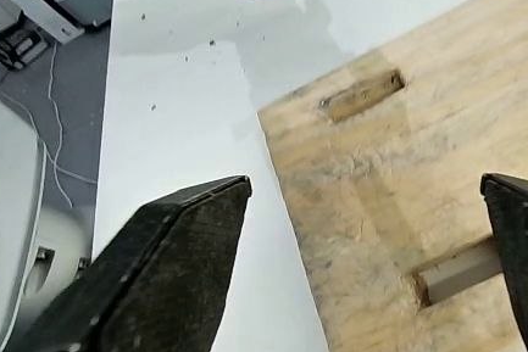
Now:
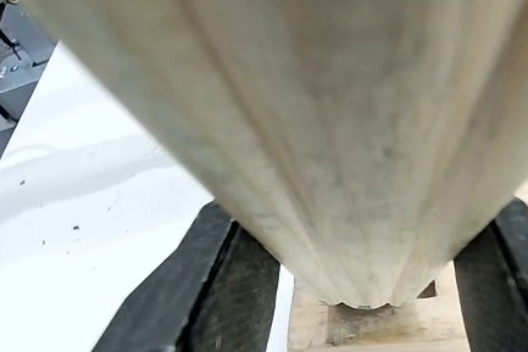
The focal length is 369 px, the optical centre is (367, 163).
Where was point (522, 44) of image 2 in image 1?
out of view
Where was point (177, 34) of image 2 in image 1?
out of view
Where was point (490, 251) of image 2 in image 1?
on the gripper
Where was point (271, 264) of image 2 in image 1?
on the gripper
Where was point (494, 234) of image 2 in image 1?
on the gripper
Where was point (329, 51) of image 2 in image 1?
out of view
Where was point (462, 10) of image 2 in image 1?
out of view
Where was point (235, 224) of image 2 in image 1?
on the gripper
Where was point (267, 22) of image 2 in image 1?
out of view
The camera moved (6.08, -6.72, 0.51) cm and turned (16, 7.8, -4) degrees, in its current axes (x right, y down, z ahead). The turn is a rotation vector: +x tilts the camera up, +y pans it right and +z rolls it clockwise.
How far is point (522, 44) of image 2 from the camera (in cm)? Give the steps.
In image 1: out of view, so can't triangulate
Estimated depth: about 4.0 cm
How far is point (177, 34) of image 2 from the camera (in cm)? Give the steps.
In image 1: out of view, so can't triangulate
Estimated depth: about 3.8 cm
